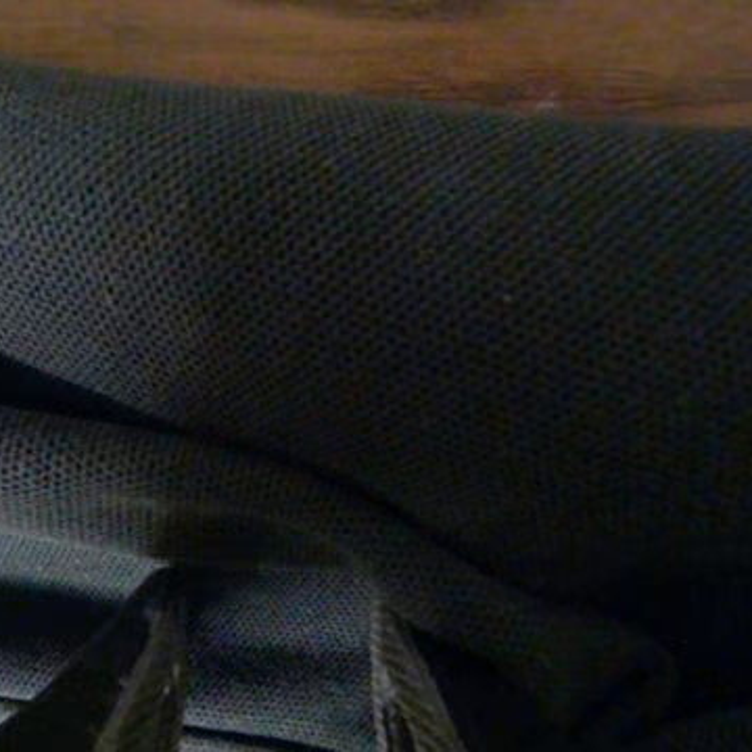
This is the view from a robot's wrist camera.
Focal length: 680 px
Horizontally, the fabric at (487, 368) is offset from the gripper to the right.
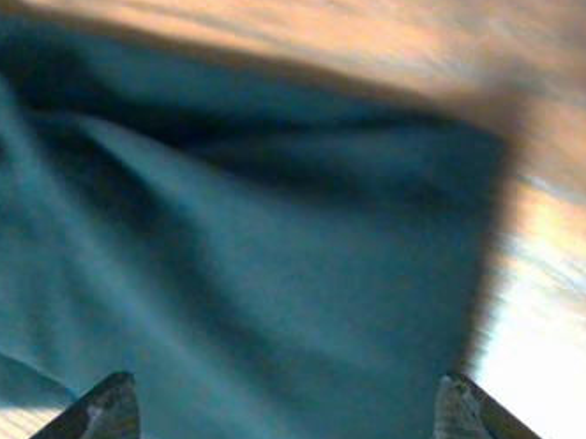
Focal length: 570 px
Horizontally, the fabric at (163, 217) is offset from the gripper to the left.
